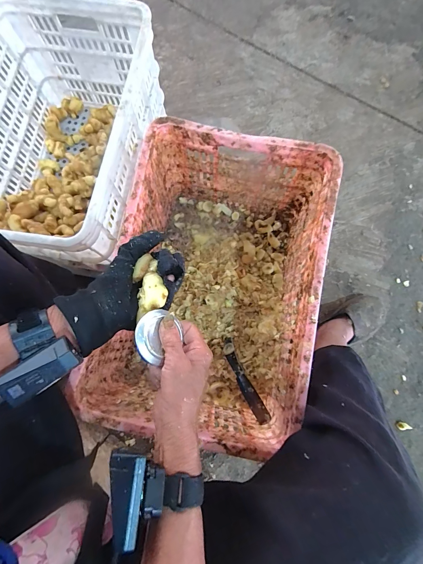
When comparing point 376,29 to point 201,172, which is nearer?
point 201,172

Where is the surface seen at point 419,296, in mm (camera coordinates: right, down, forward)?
(537, 38, 714)

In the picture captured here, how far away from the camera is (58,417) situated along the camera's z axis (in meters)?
0.354

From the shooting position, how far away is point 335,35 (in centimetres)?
86.9

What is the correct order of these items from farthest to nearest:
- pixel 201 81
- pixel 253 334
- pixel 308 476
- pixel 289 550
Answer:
pixel 201 81
pixel 253 334
pixel 308 476
pixel 289 550

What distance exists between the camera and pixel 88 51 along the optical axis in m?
0.659

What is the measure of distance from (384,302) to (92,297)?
0.698m

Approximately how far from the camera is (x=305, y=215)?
598mm

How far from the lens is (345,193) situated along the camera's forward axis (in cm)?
76.2

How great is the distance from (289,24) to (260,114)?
327 millimetres

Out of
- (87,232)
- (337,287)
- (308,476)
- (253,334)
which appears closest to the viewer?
(308,476)

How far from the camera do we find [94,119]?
0.759 meters

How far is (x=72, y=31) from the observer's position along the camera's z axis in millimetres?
612

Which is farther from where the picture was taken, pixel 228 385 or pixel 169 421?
pixel 228 385

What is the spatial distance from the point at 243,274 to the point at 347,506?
18.93 inches

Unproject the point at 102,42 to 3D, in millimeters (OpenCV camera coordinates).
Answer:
(-248, -546, 630)

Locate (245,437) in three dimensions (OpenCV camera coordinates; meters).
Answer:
(0.052, 0.239, 0.425)

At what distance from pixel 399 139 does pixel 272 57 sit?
0.457 meters

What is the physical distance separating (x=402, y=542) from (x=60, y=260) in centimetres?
65.4

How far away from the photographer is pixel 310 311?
1.431ft

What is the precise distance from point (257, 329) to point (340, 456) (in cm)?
29.6

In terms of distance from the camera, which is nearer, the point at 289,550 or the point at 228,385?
the point at 289,550

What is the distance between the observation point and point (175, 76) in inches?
33.21
